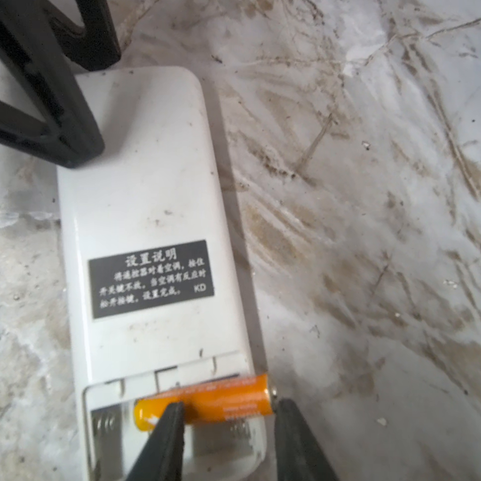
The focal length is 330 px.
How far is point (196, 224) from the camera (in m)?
0.110
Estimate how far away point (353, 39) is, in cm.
16.3
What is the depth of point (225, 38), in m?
0.154
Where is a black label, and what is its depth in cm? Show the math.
Location: (150, 278)
Endpoints: (90, 289), (210, 267)
Size in the image = √((210 − 90)² + (289 − 267)²) = 122 px
Actual size ≈ 3.7 cm
Distance = focal length × actual size ÷ size in the image = 330 × 3.7 ÷ 122 = 10.0 cm
